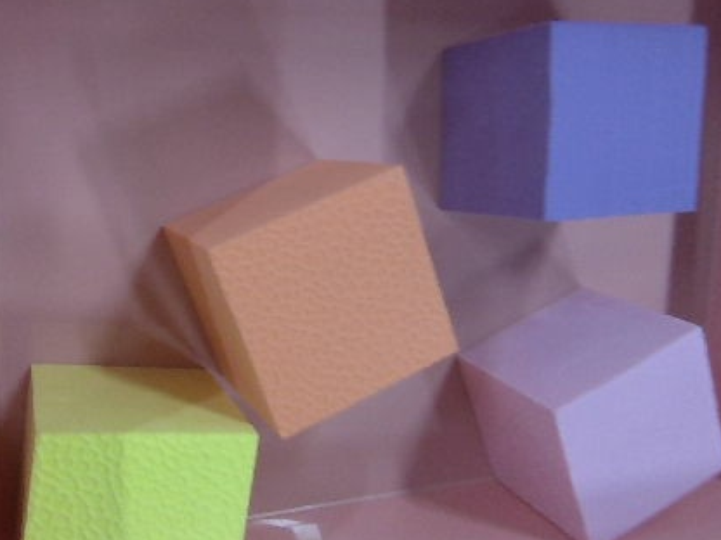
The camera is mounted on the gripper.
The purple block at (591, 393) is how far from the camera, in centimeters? approximately 27.2 centimeters
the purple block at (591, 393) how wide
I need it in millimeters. approximately 91 millimeters
